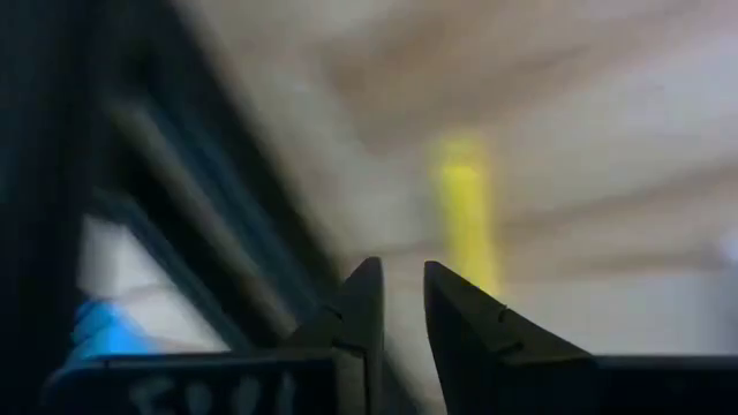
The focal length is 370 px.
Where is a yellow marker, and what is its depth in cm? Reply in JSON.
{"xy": [464, 219], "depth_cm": 11.8}
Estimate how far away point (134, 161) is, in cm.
12.4
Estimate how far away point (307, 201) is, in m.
0.137
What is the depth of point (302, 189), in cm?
13.5
